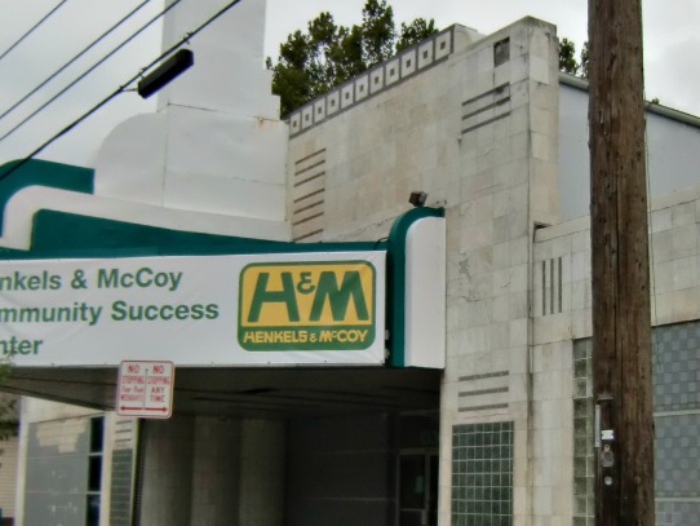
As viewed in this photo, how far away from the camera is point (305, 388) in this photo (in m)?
17.1

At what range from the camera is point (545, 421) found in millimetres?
12676

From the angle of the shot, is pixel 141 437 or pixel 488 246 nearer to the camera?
pixel 141 437

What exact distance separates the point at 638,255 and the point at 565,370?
22.5ft

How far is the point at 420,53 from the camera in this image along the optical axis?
1558 cm

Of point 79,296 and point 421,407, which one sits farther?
point 421,407

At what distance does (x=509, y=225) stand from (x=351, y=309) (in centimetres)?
223

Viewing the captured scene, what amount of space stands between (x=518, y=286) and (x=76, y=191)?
7.83m

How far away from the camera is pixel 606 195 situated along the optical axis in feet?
19.5

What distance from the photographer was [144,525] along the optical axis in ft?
70.2

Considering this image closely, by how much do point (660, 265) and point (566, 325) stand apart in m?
1.39

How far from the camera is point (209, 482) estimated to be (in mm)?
22329

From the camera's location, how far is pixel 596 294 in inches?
234

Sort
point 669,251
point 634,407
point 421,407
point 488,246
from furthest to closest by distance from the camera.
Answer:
point 421,407
point 488,246
point 669,251
point 634,407

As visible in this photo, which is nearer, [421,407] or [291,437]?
[421,407]

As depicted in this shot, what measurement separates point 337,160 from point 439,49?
286 centimetres

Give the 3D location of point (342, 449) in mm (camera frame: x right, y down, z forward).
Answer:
(-131, 3506, 21378)

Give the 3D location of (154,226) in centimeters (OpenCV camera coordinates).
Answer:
(-305, -55, 1814)

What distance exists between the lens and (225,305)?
14840 mm

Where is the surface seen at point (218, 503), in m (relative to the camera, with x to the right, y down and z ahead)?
(-2.57, 4.72, 22.33)

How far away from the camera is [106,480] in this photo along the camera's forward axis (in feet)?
77.1

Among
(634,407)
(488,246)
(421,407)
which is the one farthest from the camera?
(421,407)

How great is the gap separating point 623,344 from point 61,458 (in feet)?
74.2
